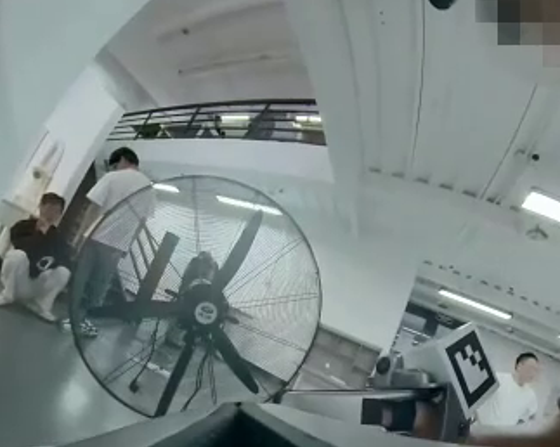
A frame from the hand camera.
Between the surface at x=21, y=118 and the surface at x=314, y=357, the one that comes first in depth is the surface at x=21, y=118.
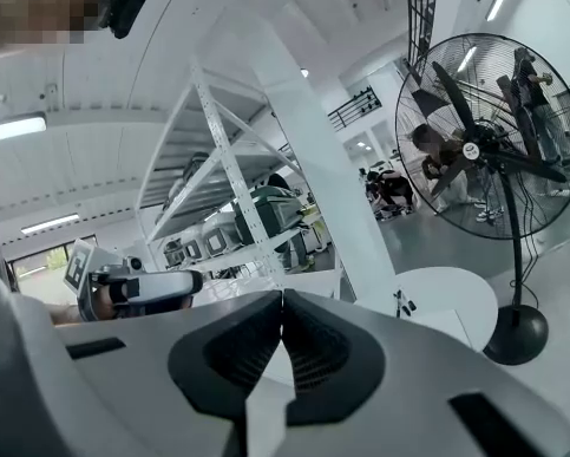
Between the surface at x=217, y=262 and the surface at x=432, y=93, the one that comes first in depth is the surface at x=432, y=93.
